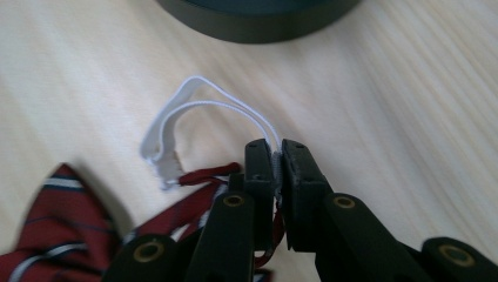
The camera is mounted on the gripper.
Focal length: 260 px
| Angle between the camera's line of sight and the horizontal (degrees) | 87 degrees |
